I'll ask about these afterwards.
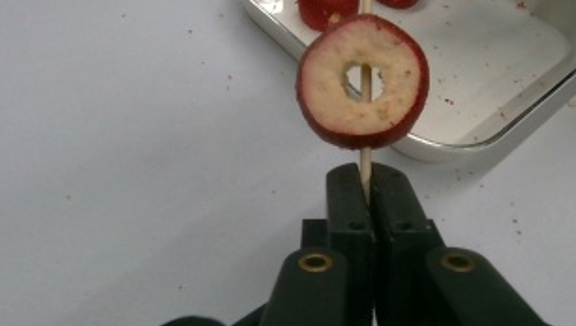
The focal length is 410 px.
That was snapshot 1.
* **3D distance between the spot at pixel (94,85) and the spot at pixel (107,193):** 5.3 cm.
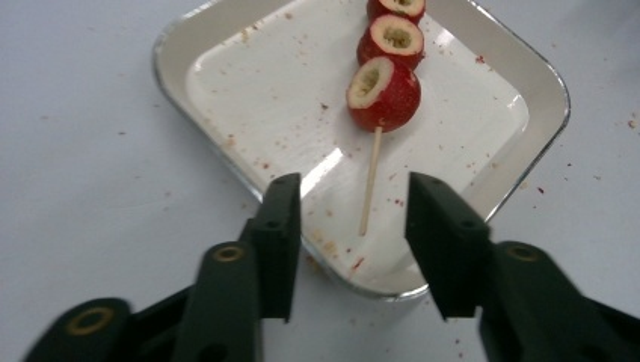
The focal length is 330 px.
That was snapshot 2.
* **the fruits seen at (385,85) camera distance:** 12.8 cm.
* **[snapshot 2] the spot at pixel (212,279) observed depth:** 6.1 cm.
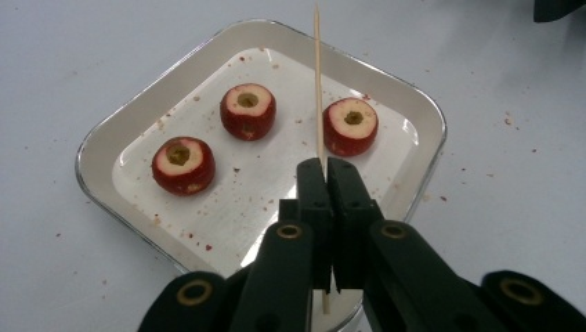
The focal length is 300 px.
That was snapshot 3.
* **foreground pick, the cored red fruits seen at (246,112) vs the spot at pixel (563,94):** The cored red fruits seen at (246,112).
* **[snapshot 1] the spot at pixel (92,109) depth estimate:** 16.5 cm.
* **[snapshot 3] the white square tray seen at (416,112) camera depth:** 17.7 cm.
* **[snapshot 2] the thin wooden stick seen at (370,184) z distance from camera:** 13.8 cm.
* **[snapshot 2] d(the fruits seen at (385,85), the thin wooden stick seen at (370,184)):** 4.1 cm.
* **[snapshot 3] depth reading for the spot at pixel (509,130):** 18.5 cm.
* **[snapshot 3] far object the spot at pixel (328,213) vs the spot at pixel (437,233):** The spot at pixel (437,233).
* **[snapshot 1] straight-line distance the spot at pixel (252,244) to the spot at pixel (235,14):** 12.1 cm.
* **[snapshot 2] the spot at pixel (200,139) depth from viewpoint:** 14.2 cm.
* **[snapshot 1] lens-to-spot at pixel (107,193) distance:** 14.4 cm.
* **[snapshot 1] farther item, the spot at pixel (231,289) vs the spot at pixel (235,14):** The spot at pixel (235,14).
